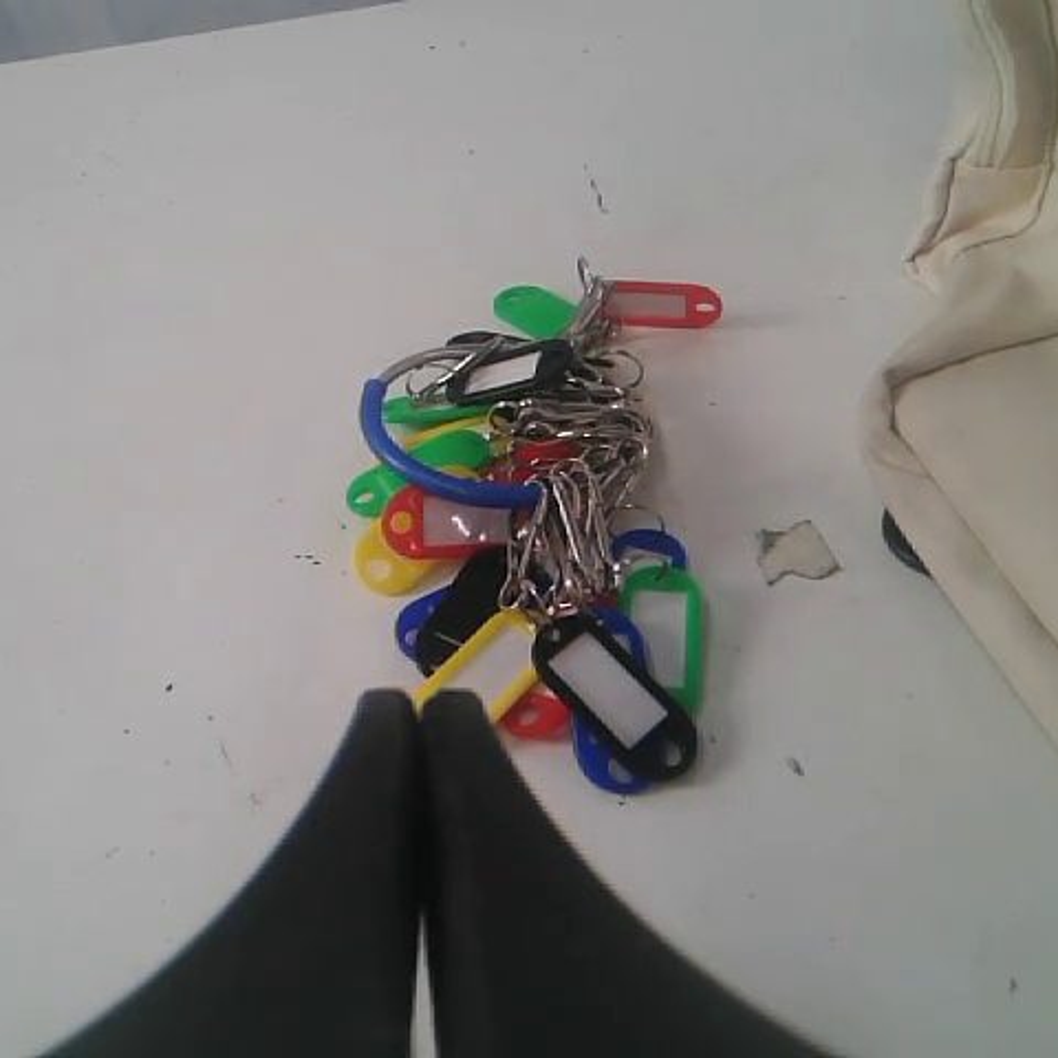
Could you tell me how far apart the small chip at (794, 549) and the key tags at (552, 541) really are (centimetres)?
Answer:
7.0cm
What width must the gripper clear to close on the small chip (centimetres)?
Answer:
2.1cm
i need the depth for the key tags
(in centimetres)
Answer:
30.0cm
please estimate depth for the small chip
(in centimetres)
Answer:
30.9cm
